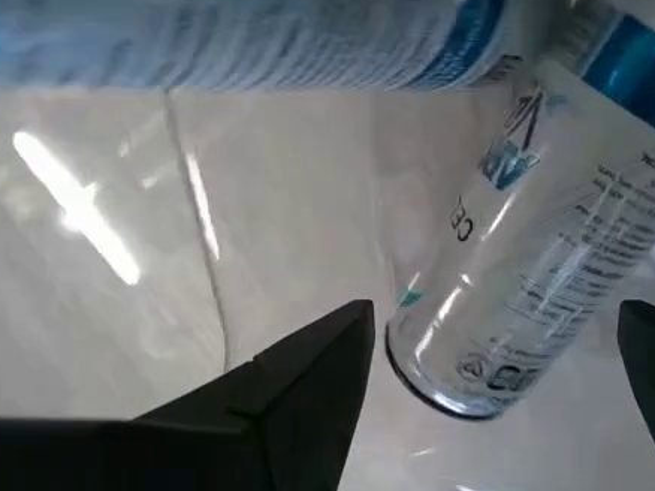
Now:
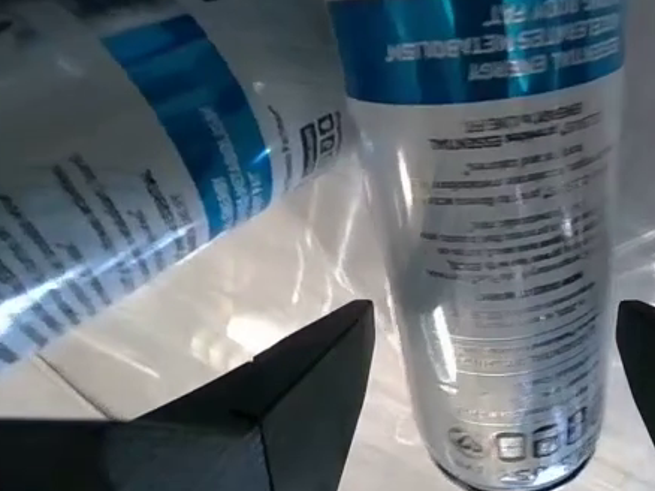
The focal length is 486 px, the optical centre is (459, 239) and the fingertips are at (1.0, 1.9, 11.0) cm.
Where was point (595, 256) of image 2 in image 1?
[634, 268]
